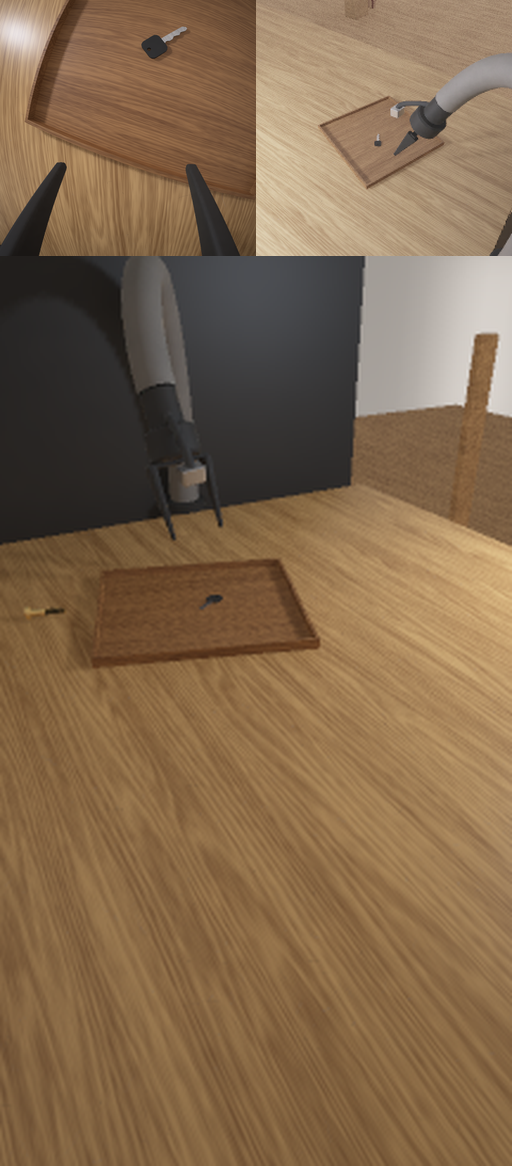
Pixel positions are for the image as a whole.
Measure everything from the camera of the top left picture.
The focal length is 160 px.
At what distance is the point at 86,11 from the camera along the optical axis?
0.155 metres

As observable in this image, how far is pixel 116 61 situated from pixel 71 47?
0.059 m

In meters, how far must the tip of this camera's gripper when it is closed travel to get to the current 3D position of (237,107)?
0.137

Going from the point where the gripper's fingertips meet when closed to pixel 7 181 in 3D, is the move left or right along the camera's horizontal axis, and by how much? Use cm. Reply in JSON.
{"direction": "left", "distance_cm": 20.6}

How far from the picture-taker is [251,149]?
0.143 meters

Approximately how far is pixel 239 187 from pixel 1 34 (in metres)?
0.431

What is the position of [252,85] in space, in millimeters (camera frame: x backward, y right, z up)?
(-135, 139, 48)

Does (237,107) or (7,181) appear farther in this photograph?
(7,181)

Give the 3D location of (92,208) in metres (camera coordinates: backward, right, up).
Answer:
(-0.185, -0.046, -0.104)

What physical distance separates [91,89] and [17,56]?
14.3 centimetres

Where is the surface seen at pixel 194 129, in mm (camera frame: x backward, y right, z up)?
(-152, 68, -1)

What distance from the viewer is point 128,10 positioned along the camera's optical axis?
0.147 m

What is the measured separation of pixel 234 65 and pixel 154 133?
0.117 m

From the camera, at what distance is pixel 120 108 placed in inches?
6.36

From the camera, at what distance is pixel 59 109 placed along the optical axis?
0.173m

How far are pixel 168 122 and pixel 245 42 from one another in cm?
13.7

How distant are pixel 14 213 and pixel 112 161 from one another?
24.2 cm

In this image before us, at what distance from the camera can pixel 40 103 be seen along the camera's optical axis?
0.177m

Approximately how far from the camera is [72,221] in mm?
194

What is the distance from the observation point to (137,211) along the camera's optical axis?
0.176m

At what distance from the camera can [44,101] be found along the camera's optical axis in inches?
6.90
